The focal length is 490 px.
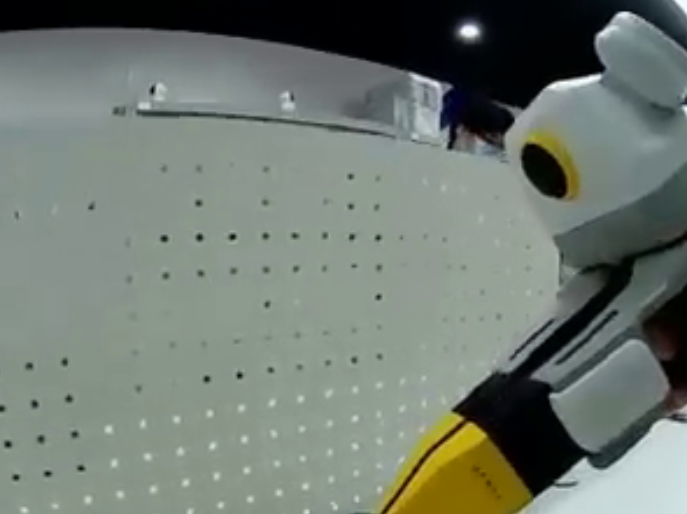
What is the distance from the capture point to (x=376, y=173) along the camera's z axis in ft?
1.397

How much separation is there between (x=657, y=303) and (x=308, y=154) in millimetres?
312

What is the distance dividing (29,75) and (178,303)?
2808 mm

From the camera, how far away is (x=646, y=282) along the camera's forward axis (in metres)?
0.130

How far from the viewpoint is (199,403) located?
13.32 inches

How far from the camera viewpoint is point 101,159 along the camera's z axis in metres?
0.310

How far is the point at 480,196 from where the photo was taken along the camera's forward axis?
19.37 inches

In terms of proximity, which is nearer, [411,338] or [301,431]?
[301,431]

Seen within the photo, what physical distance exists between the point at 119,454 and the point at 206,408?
0.243 feet

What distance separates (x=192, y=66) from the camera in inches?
110.96

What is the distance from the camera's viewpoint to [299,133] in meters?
0.389

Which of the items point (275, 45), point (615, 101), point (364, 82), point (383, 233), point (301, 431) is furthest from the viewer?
point (364, 82)

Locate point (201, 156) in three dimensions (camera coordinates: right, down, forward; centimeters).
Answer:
(-10.2, -7.6, 34.8)

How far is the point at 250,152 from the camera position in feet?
1.204

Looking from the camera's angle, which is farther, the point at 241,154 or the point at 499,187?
the point at 499,187

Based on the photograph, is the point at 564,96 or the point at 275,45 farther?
the point at 275,45

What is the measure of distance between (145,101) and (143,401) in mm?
2062

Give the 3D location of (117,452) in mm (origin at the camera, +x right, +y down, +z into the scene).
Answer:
(-163, 132, 304)

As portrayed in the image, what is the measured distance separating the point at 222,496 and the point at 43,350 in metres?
0.178

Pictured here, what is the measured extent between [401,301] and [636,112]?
0.317 m

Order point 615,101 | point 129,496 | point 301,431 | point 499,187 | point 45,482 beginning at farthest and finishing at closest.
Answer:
point 499,187, point 301,431, point 129,496, point 45,482, point 615,101

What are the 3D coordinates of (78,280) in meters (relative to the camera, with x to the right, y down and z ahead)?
(-0.178, 0.008, 0.299)

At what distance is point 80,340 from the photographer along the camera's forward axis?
0.976 feet
